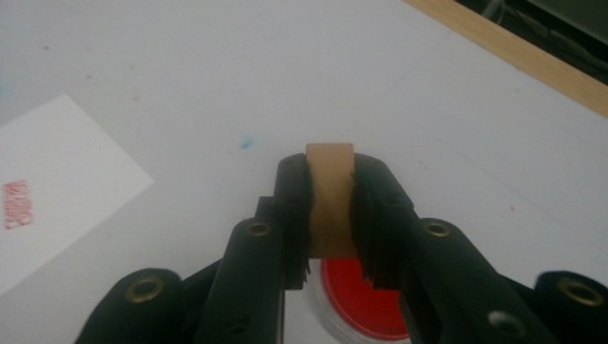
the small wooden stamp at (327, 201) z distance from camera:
9.5 centimetres
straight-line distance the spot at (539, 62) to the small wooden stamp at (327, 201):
39.8 centimetres
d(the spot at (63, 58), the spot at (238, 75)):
14.0 centimetres
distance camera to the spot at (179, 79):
25.5 centimetres
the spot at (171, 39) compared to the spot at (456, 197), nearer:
The spot at (456, 197)
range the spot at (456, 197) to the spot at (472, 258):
19.0 centimetres
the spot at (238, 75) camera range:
26.6 centimetres
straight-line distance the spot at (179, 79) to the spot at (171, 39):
5.1 centimetres
